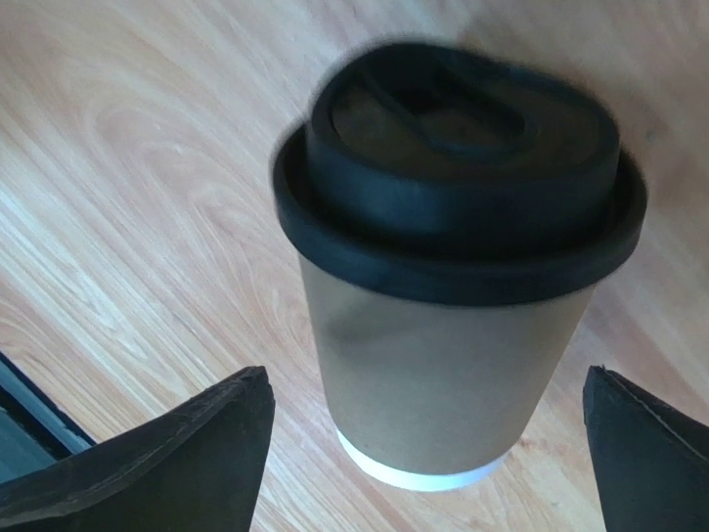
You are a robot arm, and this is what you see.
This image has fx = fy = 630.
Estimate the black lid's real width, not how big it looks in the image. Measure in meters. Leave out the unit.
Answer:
0.086
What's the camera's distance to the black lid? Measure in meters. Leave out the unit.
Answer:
0.124
